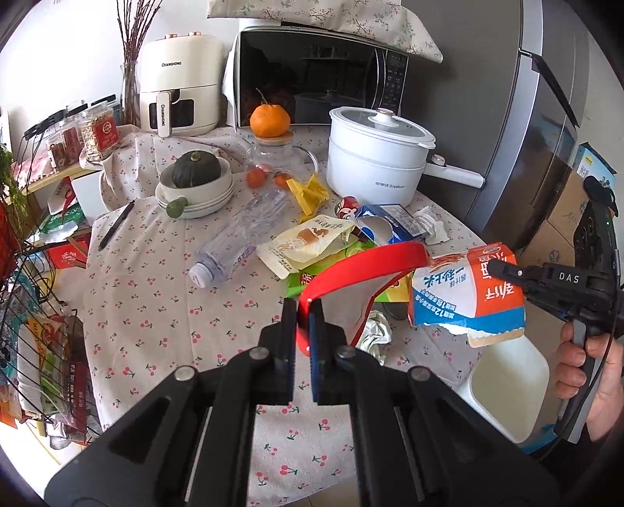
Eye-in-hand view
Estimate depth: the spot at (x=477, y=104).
~44.6 centimetres
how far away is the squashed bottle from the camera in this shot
~33.2 centimetres
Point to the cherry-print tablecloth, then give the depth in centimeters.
(x=156, y=296), 29.7 centimetres
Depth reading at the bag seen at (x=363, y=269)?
~10.2 centimetres
